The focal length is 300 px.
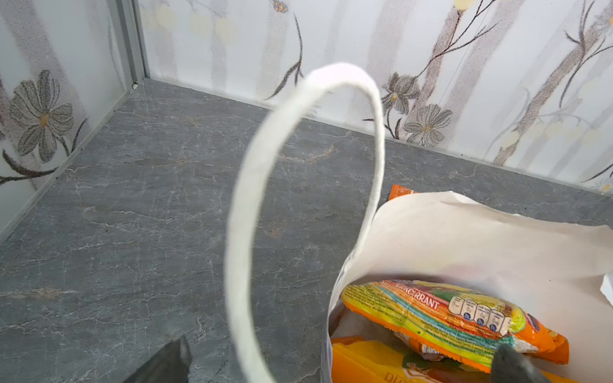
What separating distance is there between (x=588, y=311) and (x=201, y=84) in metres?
0.662

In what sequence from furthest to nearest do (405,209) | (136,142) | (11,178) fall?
(136,142) > (11,178) > (405,209)

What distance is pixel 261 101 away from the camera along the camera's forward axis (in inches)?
25.48

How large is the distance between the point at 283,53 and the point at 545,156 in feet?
2.164

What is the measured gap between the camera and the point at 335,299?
0.694 ft

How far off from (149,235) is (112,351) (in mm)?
124

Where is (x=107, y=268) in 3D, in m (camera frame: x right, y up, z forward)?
(-0.220, -0.080, 0.368)

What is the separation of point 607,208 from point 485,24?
1.799 feet

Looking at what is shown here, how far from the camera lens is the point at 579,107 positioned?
595mm

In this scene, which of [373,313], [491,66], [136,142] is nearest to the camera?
[373,313]

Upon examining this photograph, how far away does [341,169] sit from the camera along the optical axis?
548 mm

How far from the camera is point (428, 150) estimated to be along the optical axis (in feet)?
2.120

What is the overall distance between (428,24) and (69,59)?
0.568 m

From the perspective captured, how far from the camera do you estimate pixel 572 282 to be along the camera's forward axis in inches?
8.11

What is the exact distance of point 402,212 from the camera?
0.555ft

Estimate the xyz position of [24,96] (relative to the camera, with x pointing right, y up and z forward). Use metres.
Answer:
(-0.341, 0.110, 0.409)

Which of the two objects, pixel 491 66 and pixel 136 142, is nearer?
pixel 136 142

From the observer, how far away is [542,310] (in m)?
0.227

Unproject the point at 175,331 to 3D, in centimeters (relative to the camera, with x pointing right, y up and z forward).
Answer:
(-13.4, -13.7, 33.9)

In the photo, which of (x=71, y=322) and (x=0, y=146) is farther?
(x=0, y=146)

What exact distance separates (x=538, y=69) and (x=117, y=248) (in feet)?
2.498

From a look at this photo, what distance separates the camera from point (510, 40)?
20.62 inches

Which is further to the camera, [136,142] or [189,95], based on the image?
[189,95]
